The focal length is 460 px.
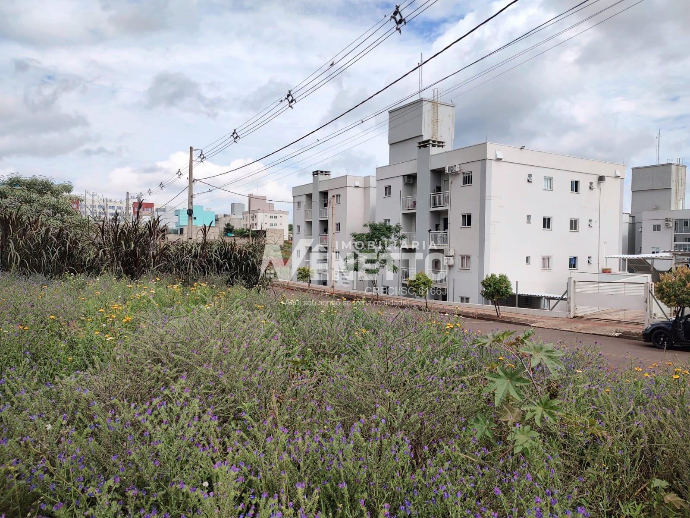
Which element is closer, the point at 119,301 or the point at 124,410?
the point at 124,410

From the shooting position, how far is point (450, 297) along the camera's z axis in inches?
1086

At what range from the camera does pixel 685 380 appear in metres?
3.58

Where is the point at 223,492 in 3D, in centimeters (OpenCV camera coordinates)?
(-54, 103, 203)

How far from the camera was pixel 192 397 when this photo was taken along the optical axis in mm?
3207

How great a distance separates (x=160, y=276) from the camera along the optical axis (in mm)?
10375

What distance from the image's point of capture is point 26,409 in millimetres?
2963

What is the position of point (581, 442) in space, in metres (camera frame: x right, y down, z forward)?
(1.46, 1.13, 2.84)

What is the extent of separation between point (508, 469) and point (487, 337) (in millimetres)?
1015

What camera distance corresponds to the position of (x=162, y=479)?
2.27 m

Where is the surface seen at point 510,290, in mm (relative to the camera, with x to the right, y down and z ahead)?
(7200, 1361, 20000)

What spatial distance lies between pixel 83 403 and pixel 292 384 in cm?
138

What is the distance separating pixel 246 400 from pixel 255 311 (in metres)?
3.07

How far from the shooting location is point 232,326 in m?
4.34

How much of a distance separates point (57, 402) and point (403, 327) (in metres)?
3.48

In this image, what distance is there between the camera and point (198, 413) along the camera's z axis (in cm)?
309

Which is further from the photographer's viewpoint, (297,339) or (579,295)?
(579,295)

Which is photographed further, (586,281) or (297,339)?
(586,281)

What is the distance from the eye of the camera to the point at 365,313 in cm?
608

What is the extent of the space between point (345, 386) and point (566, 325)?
1509cm

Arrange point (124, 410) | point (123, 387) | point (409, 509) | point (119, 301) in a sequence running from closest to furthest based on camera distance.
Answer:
point (409, 509), point (124, 410), point (123, 387), point (119, 301)

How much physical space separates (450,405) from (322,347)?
74.5 inches

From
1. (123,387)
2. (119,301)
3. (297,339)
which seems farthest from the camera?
(119,301)
